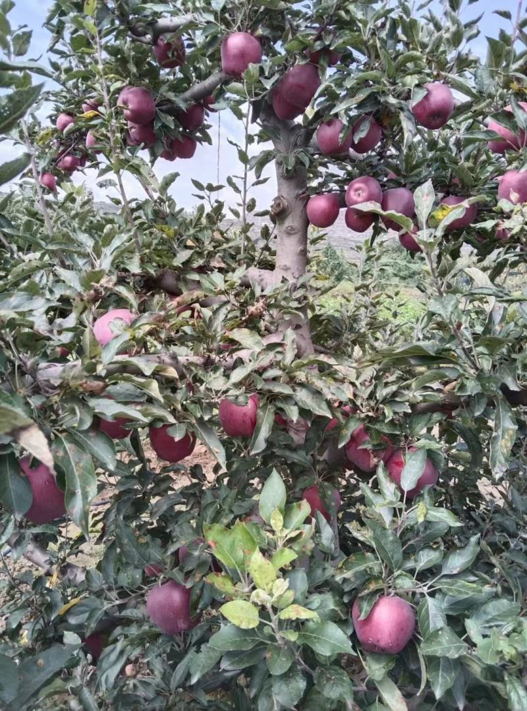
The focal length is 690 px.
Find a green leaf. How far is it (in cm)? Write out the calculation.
Location: (77, 480)
Opposite edges: (68, 434), (88, 538)
Size in pixels = sqrt((88 - 68)^2 + (538 - 434)^2) = 106 px
True size: about 10.2 cm
Distance = focal length * true size / size in pixels = 690 * 10.2 / 106 = 66.4 cm
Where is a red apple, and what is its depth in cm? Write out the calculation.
Location: (43, 493)
Opposite edges: (29, 456), (51, 521)
Size in pixels = sqrt((51 - 29)^2 + (521 - 456)^2) = 69 px
True size: about 7.5 cm
Distance = focal length * true size / size in pixels = 690 * 7.5 / 69 = 75.0 cm
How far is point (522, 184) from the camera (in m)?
0.98
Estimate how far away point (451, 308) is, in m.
0.81
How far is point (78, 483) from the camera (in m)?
0.66
